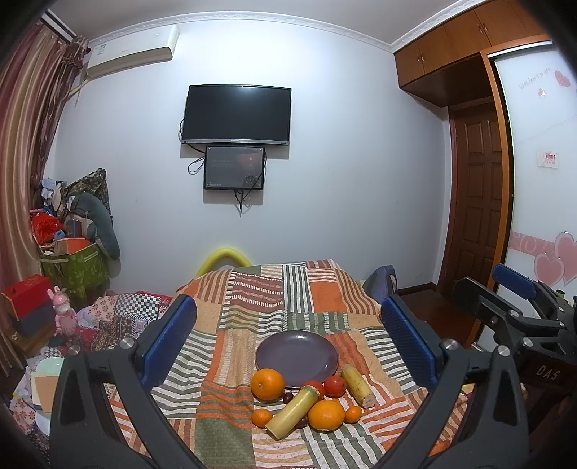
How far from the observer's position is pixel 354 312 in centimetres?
69.7

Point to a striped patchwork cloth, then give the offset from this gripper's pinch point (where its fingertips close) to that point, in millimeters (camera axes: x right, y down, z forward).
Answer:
[252, 306], offset (-116, 197, 535)

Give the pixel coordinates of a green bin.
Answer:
[74,268]

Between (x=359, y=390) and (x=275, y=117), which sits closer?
(x=359, y=390)

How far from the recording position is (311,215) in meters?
1.610

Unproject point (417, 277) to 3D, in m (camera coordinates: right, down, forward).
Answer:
(1.332, 0.463, 2.007)

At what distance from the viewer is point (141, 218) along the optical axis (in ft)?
4.348

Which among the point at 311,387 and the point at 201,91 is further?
the point at 201,91

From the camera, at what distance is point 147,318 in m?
0.756

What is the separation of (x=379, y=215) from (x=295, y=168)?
0.806 meters

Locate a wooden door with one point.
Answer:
[476, 202]

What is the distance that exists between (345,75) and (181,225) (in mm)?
1735

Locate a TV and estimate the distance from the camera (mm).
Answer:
(237, 113), 1286 mm

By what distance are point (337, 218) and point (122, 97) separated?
198.4 centimetres

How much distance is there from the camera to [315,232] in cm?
164.1

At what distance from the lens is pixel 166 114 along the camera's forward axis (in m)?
1.232

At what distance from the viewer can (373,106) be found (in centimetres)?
156.1

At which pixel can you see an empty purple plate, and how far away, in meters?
[296, 352], 0.486 meters

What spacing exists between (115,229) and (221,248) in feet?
2.814

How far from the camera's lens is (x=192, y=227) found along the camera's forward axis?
56.38 inches

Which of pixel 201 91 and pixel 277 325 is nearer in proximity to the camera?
pixel 277 325

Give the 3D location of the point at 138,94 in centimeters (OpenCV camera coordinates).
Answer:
(-114.0, -104.1, 113.2)
